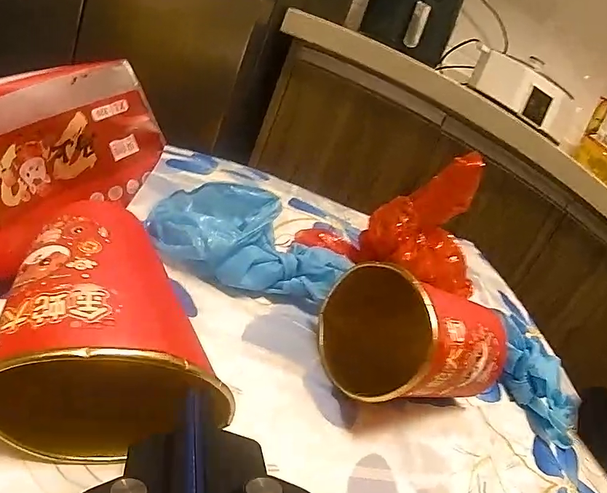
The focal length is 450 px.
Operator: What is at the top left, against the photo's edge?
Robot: A red box or package
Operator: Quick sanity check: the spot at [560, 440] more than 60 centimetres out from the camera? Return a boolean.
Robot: false
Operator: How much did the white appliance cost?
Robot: Can't tell from the photo
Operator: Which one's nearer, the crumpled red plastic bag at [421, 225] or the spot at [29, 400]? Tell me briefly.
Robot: the spot at [29, 400]
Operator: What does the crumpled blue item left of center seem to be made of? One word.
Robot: Plastic
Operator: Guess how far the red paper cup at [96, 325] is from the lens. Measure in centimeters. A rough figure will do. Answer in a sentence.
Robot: The depth is 11 centimetres.
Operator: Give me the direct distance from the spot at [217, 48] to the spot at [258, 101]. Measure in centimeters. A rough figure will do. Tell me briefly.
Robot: ~15 centimetres
